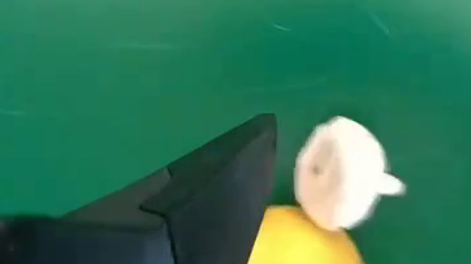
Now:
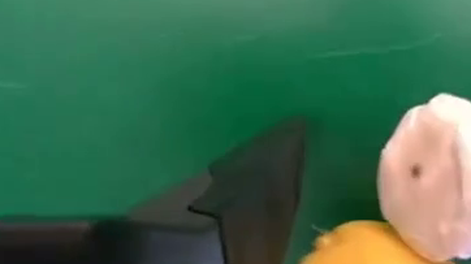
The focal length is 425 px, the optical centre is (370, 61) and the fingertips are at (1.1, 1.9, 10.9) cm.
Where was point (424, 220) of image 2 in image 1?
[320, 204]
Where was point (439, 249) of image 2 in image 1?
[330, 222]
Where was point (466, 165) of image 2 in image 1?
[344, 171]
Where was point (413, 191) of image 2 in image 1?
[313, 184]
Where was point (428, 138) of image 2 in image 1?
[324, 149]
